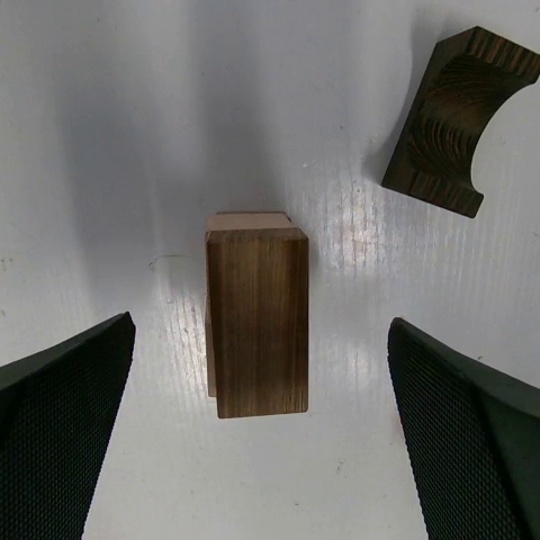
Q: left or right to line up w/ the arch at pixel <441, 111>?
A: right
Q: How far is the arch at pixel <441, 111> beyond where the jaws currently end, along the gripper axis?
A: About 71 mm along the axis.
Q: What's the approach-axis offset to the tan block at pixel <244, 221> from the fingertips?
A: Close to 32 mm.
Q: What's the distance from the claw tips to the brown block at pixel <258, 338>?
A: About 13 mm.
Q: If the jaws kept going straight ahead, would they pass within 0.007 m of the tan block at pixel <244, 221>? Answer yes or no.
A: no
